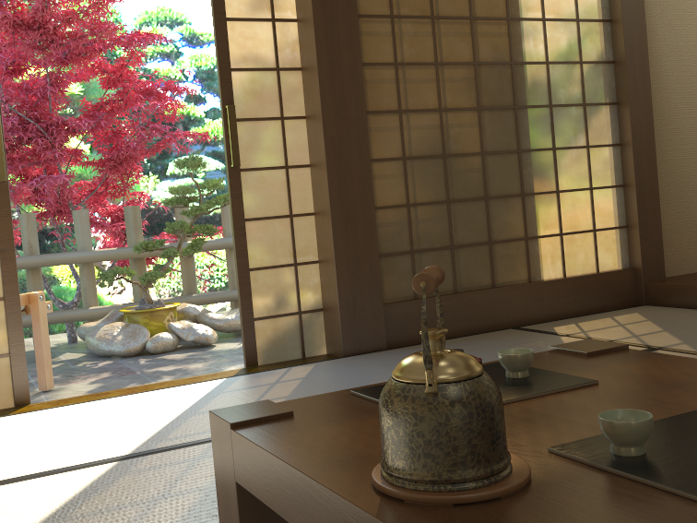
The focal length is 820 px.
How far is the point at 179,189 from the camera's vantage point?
5622mm

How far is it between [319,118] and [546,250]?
162 cm

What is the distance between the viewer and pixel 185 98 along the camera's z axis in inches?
399

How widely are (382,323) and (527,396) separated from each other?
2.63m

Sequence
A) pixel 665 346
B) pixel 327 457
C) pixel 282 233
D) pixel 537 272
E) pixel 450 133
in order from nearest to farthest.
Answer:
pixel 327 457
pixel 665 346
pixel 282 233
pixel 450 133
pixel 537 272

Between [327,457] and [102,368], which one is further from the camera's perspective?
[102,368]

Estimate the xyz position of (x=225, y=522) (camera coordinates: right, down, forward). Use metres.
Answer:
(-0.24, 0.51, 1.61)

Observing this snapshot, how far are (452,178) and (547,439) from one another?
3.28m

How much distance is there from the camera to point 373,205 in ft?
13.7

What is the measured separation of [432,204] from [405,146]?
349 millimetres

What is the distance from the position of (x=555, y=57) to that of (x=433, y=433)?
415 centimetres

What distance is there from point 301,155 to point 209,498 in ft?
7.72

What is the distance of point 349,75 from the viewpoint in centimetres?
409

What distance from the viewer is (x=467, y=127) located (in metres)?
4.54

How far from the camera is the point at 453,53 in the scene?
177 inches

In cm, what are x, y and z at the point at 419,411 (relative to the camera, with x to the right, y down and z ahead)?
(9, 20, 108)

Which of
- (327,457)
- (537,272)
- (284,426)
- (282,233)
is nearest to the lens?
(327,457)

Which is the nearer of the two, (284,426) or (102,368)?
(284,426)

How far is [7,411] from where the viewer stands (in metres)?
3.47

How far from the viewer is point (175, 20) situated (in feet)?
33.0

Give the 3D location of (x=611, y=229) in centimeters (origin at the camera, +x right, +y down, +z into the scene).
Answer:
(158, -20, 502)

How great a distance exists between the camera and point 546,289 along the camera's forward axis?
4.74m
